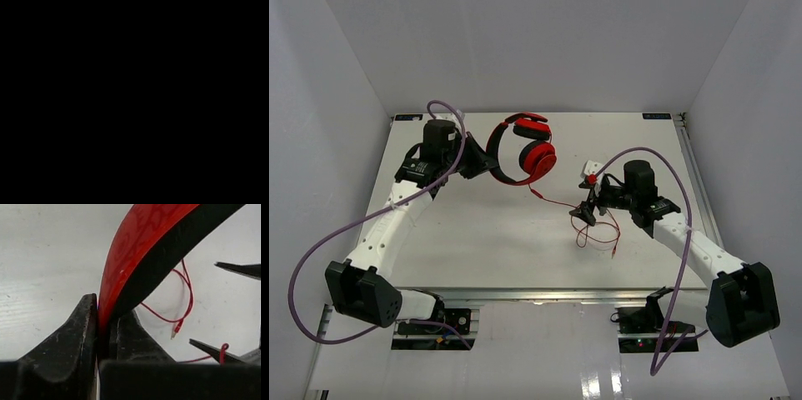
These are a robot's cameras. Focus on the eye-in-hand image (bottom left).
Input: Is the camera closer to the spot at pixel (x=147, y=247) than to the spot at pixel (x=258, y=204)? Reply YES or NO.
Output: YES
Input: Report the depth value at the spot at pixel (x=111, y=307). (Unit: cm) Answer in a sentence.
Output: The camera is separated from the spot at pixel (x=111, y=307) by 11.2 cm.
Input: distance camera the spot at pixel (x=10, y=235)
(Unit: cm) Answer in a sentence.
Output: Relative to the camera, the spot at pixel (x=10, y=235) sits at a depth of 36.6 cm.
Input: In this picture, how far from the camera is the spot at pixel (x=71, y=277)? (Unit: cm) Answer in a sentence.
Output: The spot at pixel (x=71, y=277) sits 43.1 cm from the camera.
